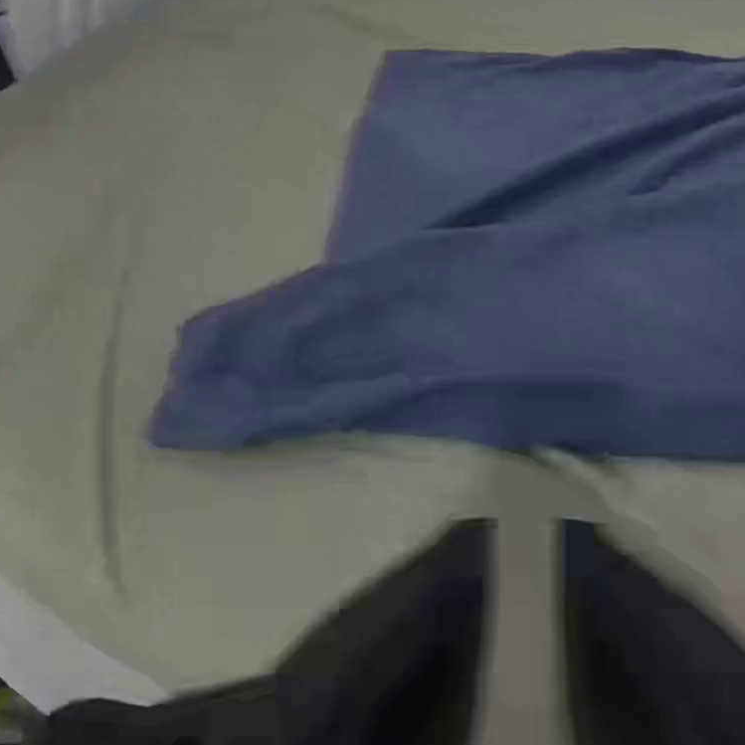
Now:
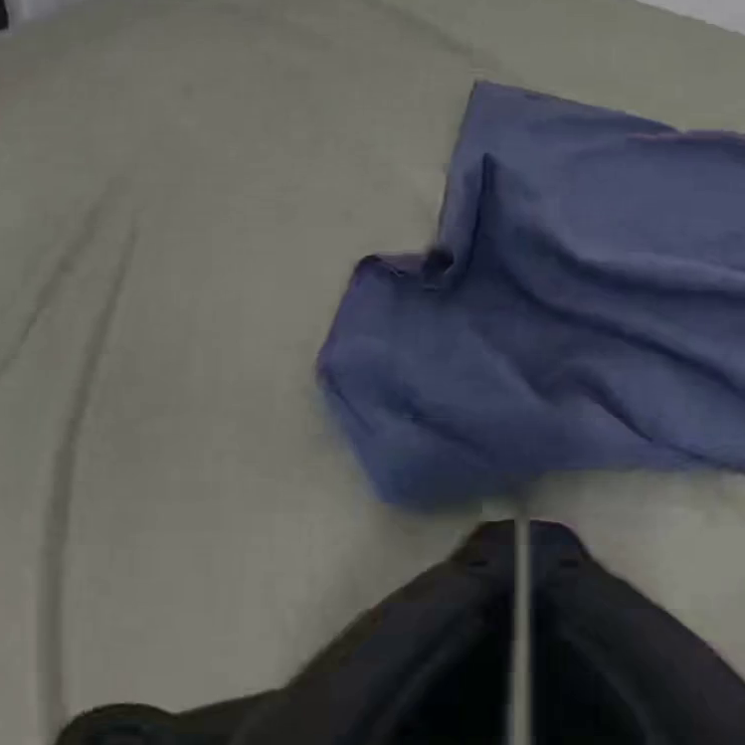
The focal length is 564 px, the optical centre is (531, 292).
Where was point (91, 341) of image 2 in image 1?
[127, 247]
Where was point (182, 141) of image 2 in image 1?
[175, 130]
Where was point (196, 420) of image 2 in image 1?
[193, 270]
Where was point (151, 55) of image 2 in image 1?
[143, 79]
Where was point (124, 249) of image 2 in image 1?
[143, 197]
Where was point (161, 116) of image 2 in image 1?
[157, 118]
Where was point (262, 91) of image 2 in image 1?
[228, 88]
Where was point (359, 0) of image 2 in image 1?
[301, 9]
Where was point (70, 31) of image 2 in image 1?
[73, 74]
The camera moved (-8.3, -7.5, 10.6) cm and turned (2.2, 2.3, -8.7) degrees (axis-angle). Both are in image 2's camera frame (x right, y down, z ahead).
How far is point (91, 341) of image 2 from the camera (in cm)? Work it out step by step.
Match in image 1: (127, 247)
Lens distortion: too large to triangulate
Depth ≈ 17.9 cm
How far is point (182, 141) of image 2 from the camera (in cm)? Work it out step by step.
Match in image 1: (175, 130)
Lens distortion: too large to triangulate
Depth ≈ 28.5 cm
